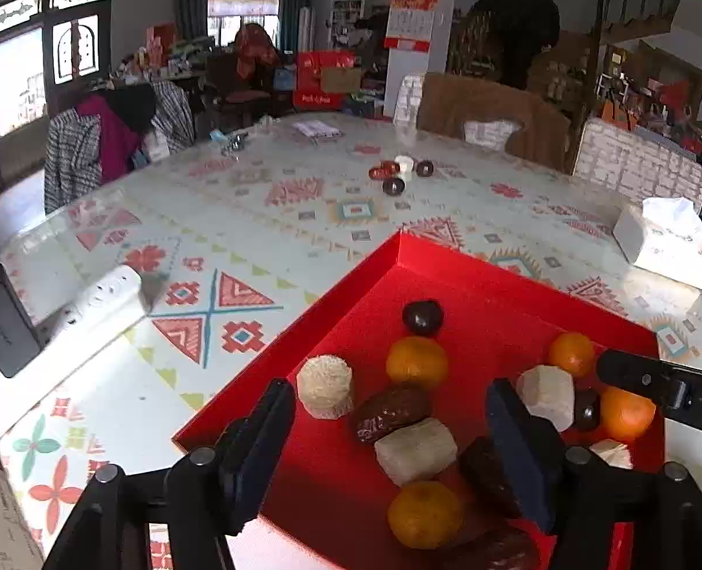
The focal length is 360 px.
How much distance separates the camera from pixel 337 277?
30.3 cm

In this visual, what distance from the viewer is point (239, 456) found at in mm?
77

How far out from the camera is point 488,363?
226mm

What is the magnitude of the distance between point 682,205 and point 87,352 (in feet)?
2.192

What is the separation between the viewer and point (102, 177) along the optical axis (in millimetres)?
758

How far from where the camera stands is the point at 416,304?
24.1 centimetres

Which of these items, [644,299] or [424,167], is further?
[424,167]

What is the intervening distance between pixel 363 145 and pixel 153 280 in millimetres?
450

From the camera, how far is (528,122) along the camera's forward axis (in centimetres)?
75.6

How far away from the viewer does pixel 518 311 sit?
0.871 feet

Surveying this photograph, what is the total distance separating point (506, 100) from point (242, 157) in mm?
667

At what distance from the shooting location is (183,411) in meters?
0.194

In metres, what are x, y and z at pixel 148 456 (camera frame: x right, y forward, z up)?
(-0.122, 0.167, -0.098)

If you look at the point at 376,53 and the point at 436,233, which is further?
the point at 376,53

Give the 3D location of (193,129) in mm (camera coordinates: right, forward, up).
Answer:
(-522, 997, 500)

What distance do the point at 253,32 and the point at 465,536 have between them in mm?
3771

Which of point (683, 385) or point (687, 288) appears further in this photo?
point (687, 288)

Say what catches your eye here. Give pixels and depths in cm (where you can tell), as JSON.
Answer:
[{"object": "tissue box", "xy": [665, 242], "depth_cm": 30.1}, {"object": "red tray", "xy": [300, 329], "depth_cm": 21.3}, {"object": "cane chunk", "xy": [416, 450], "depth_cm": 15.2}, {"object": "date", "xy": [393, 413], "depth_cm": 16.8}, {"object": "white power strip", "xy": [46, 358]}]
